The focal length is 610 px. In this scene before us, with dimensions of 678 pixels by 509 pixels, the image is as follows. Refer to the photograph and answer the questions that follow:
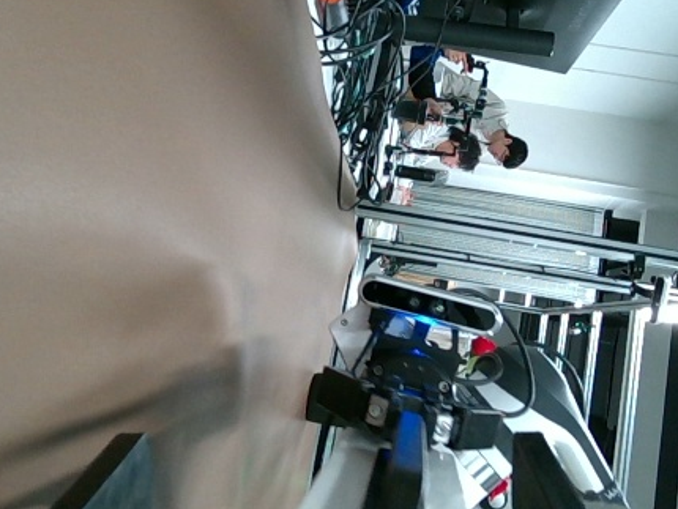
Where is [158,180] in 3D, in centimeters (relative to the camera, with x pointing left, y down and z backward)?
(10.5, -4.4, -36.0)

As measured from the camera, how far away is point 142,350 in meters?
0.39

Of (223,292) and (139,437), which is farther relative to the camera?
(223,292)

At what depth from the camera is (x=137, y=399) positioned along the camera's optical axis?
0.40 m

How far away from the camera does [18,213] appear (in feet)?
0.80

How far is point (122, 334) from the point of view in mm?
356

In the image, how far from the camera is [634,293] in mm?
1456

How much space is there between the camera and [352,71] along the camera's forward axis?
933 mm

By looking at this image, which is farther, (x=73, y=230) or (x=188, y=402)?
(x=188, y=402)

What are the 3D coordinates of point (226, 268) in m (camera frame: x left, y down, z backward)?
(0.096, 0.012, -0.532)

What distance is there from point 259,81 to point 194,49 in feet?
0.49

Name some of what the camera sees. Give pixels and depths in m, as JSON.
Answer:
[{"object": "handle", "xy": [409, 490], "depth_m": 0.251}]

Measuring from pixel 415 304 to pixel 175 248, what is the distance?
0.19 metres

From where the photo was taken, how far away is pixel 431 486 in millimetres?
332

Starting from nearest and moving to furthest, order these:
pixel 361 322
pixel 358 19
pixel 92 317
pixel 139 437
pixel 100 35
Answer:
1. pixel 139 437
2. pixel 100 35
3. pixel 92 317
4. pixel 361 322
5. pixel 358 19

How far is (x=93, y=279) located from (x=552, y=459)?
0.25m

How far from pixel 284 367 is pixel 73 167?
0.65 metres

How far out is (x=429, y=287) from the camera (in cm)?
48.4
